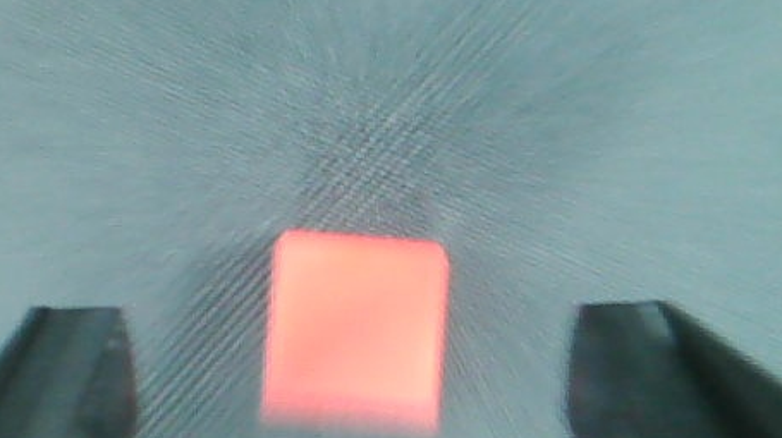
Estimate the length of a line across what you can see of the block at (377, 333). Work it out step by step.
Physical size: about 3.9 cm
Edges: (267, 324), (445, 339)
Size in pixels = sqrt((445 - 267)^2 + (339 - 324)^2) = 179 px
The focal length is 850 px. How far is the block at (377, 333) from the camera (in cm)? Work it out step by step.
Depth = focal length * physical size / size in pixels = 850 * 3.9 / 179 = 18.5 cm
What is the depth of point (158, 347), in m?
0.215
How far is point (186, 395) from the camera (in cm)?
21.4
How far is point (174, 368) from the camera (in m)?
0.214
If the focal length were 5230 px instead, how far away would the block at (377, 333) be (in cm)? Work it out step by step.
Depth = focal length * physical size / size in pixels = 5230 * 3.9 / 179 = 113.9 cm
